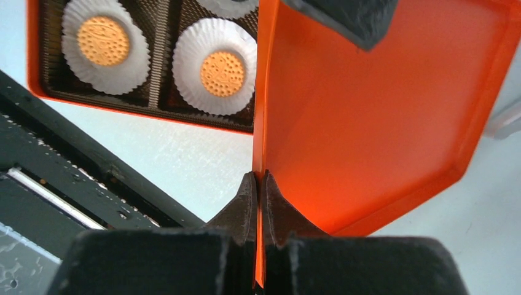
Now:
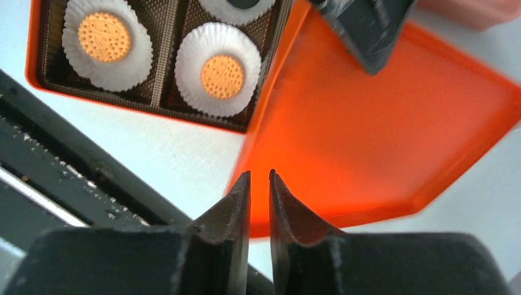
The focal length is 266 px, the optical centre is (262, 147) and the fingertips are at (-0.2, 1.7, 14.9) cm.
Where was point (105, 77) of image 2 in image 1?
[106, 81]
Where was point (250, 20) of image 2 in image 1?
[248, 13]
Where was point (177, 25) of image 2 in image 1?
[172, 24]
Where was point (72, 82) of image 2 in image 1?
[75, 88]
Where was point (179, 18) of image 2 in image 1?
[172, 17]
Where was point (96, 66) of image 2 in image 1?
[98, 71]
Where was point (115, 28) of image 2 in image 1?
[113, 31]
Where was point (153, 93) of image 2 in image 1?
[151, 94]
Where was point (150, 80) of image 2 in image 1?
[149, 82]
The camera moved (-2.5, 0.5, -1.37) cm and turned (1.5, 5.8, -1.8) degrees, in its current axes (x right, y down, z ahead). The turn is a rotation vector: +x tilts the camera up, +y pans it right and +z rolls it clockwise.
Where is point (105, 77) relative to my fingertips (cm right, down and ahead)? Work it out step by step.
In image 1: (106, 81)
Lens distortion: small
With the camera's turn undone = (106, 81) rotated by (-1.5, -5.8, 1.8) degrees = (71, 79)
Parallax in x = 71 - 105 = -34 px
Pixels from centre = 71 - 262 = -191 px
Depth = (focal length * move right - pixels from centre * move ahead) / parallax = (266 * (-2.5) - (-191) * (-1.37)) / (-34) = (-665 - 261.67) / (-34) = -926.67 / (-34) = 27.3 cm
Right of the camera ≈ -16.4 cm
Down from the camera ≈ -7.3 cm
Offset = (right, down, depth) - fingertips = (-16.4, -7.3, 27.3) - (-0.2, 1.7, 14.9) = (-16.2, -9.0, 12.4) cm
Between the fingers? no
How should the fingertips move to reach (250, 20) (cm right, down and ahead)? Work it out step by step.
In image 1: (248, 13)
Lens distortion: small
With the camera's turn undone = (248, 13) rotated by (-1.5, -5.8, 1.8) degrees = (225, 20)
Parallax in x = 225 - 250 = -25 px
Pixels from centre = 225 - 262 = -37 px
Depth = (focal length * move right - pixels from centre * move ahead) / parallax = (266 * (-2.5) - (-37) * (-1.37)) / (-25) = (-665 - 50.69) / (-25) = -715.69 / (-25) = 28.6 cm
Right of the camera = (x - centre x) * depth / focal length = (250 - 262) * 28.6 / 266 = -1.3 cm
Down from the camera = (y - centre y) * depth / focal length = (20 - 147) * 28.6 / 266 = -13.7 cm
Offset = (right, down, depth) - fingertips = (-1.3, -13.7, 28.6) - (-0.2, 1.7, 14.9) = (-1.1, -15.4, 13.7) cm
Between the fingers? no
